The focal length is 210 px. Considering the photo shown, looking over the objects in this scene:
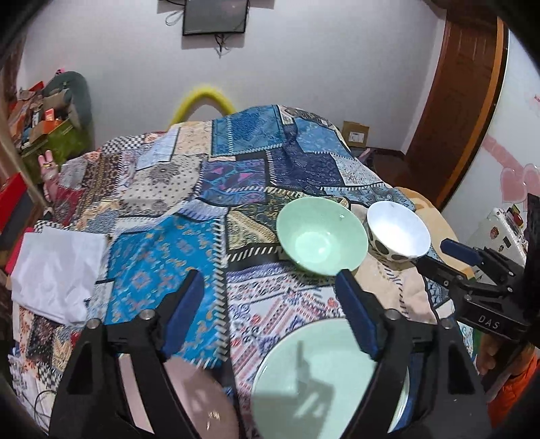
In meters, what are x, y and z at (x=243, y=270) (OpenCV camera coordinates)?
(-0.041, 0.078, 0.305)

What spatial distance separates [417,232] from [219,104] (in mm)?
1445

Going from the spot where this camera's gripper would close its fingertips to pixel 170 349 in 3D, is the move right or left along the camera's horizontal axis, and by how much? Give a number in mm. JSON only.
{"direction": "left", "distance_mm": 39}

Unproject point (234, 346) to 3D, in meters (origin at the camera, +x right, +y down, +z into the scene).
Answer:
(-0.045, 0.159, 0.221)

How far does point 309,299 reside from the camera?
0.859 feet

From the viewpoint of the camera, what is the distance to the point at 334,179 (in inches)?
21.08

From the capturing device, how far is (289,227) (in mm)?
329

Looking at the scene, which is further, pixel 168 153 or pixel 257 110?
pixel 257 110

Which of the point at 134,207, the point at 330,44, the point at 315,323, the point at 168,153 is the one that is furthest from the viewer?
the point at 330,44

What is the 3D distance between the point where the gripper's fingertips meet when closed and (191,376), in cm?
15.3

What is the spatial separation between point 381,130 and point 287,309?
2167 mm

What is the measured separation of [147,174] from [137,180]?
33 mm

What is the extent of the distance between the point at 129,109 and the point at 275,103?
111.0 centimetres

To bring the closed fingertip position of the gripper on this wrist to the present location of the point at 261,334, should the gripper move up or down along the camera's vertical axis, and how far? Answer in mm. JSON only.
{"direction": "down", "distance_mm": 110}

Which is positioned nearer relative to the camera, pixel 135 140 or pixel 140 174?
pixel 140 174

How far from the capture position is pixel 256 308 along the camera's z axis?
0.26 meters

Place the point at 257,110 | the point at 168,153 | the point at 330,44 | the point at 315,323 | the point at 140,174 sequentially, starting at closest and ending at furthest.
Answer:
the point at 315,323 → the point at 140,174 → the point at 168,153 → the point at 257,110 → the point at 330,44

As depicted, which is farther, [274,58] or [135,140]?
[274,58]

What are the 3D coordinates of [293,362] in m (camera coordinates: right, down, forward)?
(0.026, 0.164, 0.194)

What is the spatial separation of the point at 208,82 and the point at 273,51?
50.5 centimetres

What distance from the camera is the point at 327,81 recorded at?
133.7 cm

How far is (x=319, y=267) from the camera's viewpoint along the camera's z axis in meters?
0.31

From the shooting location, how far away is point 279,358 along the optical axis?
192mm

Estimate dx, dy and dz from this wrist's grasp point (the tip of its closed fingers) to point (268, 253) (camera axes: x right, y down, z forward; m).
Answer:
(-0.003, 0.019, 0.187)

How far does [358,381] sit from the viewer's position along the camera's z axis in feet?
0.58

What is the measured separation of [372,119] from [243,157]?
1.68m

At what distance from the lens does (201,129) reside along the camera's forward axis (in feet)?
2.33
